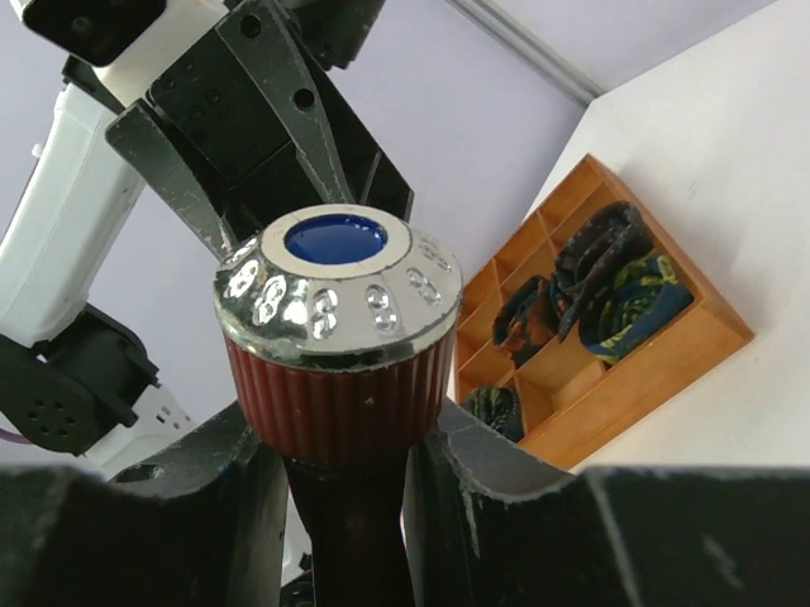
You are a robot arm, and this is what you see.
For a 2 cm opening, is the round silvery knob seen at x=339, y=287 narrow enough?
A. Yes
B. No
B.
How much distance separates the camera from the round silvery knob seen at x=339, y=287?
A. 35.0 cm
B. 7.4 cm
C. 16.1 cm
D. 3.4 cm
B.
